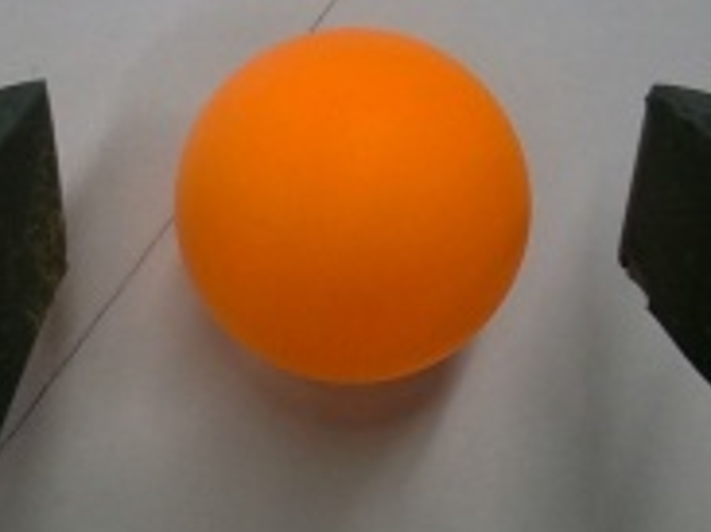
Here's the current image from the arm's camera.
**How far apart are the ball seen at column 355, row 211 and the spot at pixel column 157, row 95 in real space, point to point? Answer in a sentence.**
The segment joining the ball seen at column 355, row 211 and the spot at pixel column 157, row 95 has a length of 2.0in.

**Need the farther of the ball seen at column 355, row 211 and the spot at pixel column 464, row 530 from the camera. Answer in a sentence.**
When the ball seen at column 355, row 211 and the spot at pixel column 464, row 530 are compared by camera distance, the farther is the spot at pixel column 464, row 530.

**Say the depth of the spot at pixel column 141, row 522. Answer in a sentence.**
The camera depth at the spot at pixel column 141, row 522 is 4.0in.

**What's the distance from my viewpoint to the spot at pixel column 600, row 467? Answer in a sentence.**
The camera sees the spot at pixel column 600, row 467 at a depth of 4.7in.

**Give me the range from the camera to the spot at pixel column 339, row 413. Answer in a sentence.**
The camera's distance to the spot at pixel column 339, row 413 comes out to 4.4in.

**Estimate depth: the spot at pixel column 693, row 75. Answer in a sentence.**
From the lens, the spot at pixel column 693, row 75 is about 5.6in away.

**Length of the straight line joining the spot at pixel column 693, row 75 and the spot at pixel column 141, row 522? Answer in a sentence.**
Measured in 3D, the distance from the spot at pixel column 693, row 75 to the spot at pixel column 141, row 522 is 4.4in.

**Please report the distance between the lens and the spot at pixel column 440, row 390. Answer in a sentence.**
From the viewpoint of this photo, the spot at pixel column 440, row 390 is 4.6in away.

